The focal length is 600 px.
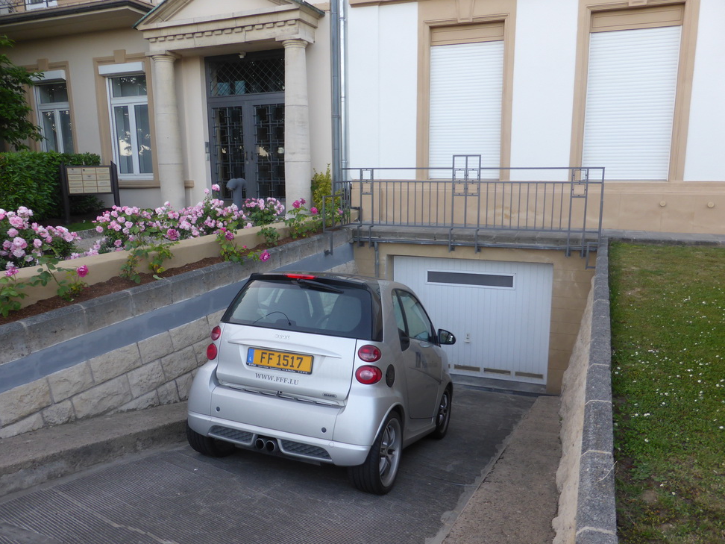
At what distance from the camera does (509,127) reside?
36.3 ft

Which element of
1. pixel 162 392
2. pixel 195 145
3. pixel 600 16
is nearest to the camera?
pixel 162 392

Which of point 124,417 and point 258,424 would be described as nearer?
point 258,424

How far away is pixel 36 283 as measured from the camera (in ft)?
15.9

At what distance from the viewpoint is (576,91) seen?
10.6 meters

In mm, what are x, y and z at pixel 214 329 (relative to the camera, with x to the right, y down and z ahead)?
(-1144, 444, 4627)

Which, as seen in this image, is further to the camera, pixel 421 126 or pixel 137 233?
pixel 421 126

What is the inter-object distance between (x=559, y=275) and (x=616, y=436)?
7.08 meters

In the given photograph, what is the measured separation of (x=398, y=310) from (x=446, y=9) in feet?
26.9

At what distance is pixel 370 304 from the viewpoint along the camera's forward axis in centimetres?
444

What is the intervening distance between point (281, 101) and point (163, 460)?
9.49 meters

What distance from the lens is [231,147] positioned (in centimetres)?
1328

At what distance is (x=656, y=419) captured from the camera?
351 cm

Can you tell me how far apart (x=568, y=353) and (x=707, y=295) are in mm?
4076

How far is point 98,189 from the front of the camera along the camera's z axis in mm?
11949

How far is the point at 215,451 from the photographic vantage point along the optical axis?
15.2ft

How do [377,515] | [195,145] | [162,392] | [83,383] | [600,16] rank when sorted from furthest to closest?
[195,145] > [600,16] > [162,392] > [83,383] > [377,515]

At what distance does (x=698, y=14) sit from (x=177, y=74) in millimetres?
10046

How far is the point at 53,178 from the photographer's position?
1157cm

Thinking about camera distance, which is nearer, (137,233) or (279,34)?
(137,233)

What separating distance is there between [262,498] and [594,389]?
2.26 metres

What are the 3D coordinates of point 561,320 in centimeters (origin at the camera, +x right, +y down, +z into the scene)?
(338, 82, 1026)

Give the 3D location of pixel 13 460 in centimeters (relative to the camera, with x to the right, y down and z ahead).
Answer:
(-221, 119, 377)
